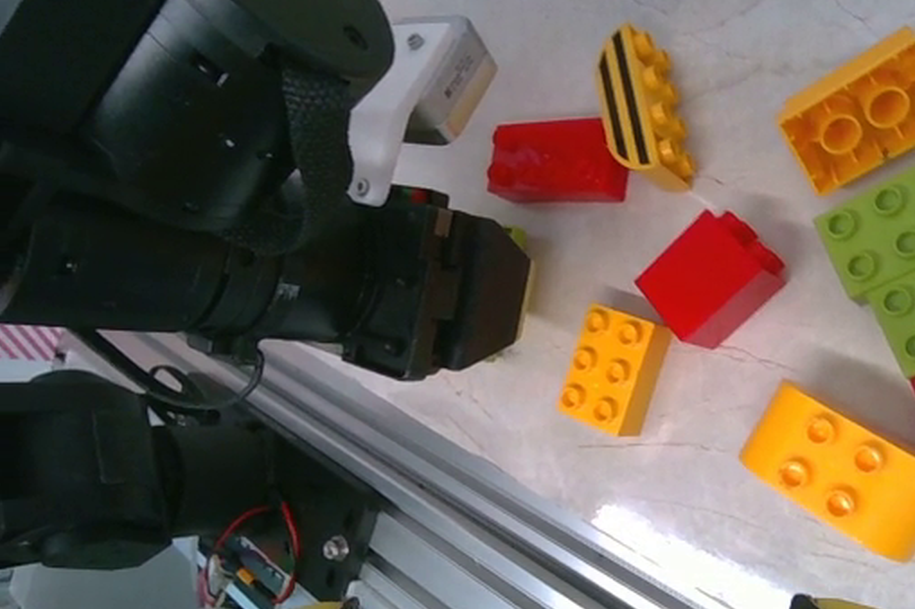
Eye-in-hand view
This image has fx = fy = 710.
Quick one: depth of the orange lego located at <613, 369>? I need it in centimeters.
Estimated at 28.2 cm.
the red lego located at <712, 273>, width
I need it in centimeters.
I'd put it at 4.5 cm.
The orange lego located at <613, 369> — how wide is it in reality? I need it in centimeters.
Around 3.5 cm, I'd say.
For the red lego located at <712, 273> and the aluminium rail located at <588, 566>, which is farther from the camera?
the aluminium rail
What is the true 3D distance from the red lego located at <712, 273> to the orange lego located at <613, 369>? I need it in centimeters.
roughly 5.7 cm
